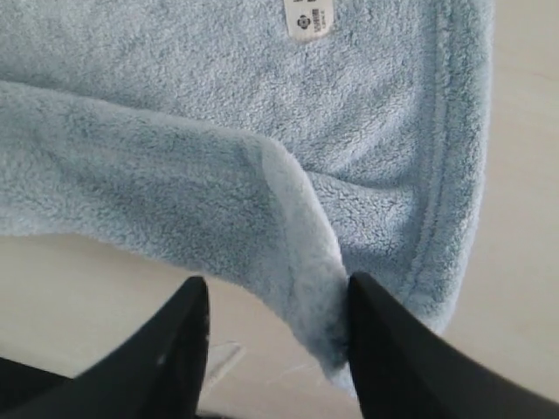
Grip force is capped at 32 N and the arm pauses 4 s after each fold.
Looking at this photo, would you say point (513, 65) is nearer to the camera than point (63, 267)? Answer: yes
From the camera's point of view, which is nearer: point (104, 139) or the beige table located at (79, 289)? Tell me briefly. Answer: Looks like point (104, 139).
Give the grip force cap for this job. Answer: 32 N
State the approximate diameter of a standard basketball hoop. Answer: A standard basketball hoop is about 18 inches (46 cm) in diameter.
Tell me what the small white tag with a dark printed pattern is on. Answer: On the towel.
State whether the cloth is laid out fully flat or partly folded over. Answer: Partly folded over.
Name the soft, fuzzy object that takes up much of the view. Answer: It is a light blue towel.
